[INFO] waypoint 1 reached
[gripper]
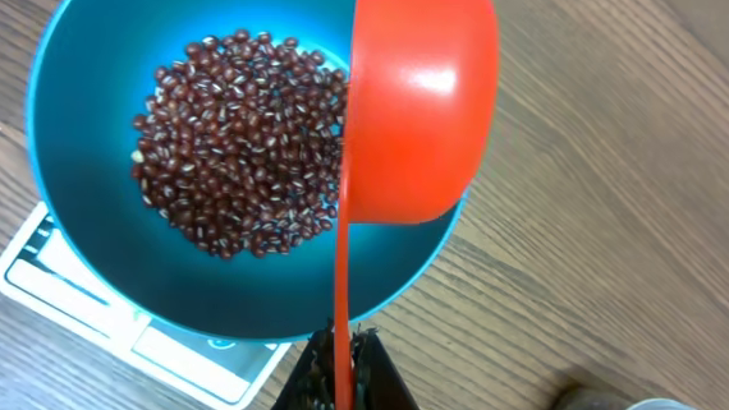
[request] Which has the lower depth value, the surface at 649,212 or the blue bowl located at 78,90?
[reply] the blue bowl located at 78,90
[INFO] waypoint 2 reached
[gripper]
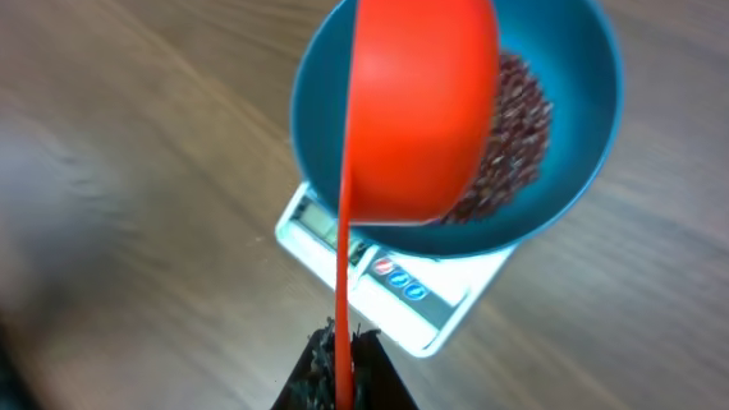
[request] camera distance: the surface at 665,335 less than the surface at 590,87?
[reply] no
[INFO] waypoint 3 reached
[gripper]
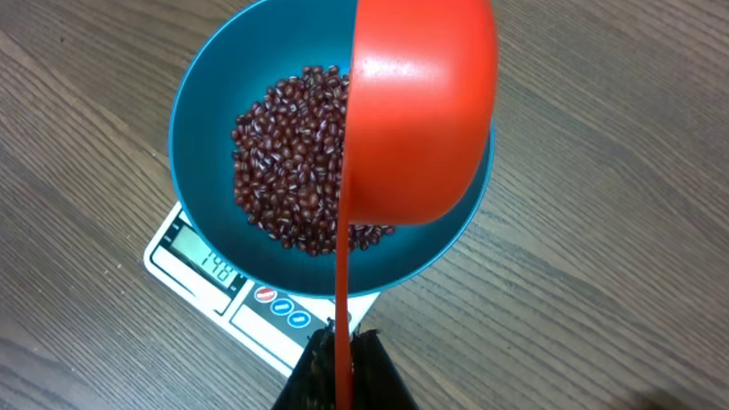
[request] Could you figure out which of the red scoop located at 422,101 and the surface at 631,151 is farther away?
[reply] the surface at 631,151
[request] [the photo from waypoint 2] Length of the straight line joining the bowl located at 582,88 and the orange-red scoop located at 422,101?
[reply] roughly 17.0 cm
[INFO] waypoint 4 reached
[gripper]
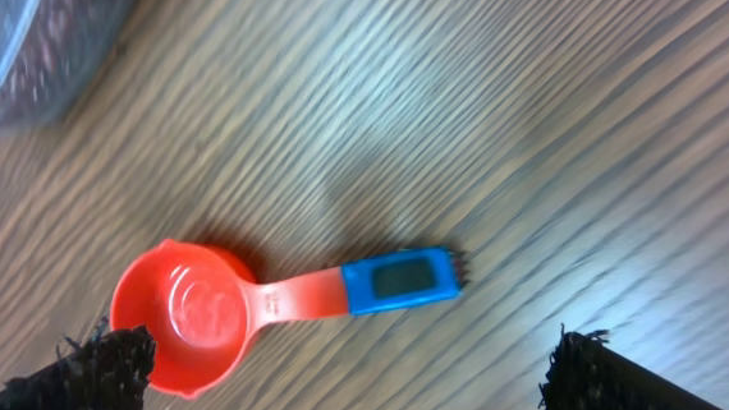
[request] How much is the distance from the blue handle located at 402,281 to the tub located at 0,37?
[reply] roughly 16.1 cm
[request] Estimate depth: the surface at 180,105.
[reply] roughly 19.2 cm
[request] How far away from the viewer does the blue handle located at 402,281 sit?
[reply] roughly 17.6 cm
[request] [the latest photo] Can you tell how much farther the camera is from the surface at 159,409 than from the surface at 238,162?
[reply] roughly 4.6 cm
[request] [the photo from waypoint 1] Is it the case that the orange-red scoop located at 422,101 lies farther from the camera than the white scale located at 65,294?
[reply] no
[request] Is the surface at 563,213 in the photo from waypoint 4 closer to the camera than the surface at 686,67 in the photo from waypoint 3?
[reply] yes
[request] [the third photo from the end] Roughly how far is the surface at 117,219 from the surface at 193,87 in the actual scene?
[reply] roughly 15.1 cm
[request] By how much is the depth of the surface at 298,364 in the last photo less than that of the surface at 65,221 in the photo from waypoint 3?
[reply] 9.5 cm
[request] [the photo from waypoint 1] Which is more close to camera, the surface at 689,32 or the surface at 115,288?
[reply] the surface at 115,288
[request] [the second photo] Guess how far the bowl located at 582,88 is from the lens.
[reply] roughly 22.1 cm
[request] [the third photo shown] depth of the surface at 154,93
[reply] roughly 31.9 cm
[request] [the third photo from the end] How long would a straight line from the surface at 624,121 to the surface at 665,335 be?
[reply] roughly 13.7 cm
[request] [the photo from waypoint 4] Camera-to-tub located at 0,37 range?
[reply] roughly 12.3 cm
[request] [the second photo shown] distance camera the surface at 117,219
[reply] roughly 40.4 cm
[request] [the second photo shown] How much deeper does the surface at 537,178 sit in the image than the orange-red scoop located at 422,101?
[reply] roughly 15.5 cm
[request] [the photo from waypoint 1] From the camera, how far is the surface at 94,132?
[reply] roughly 16.6 cm
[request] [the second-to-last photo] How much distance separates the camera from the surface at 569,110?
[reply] roughly 31.9 cm
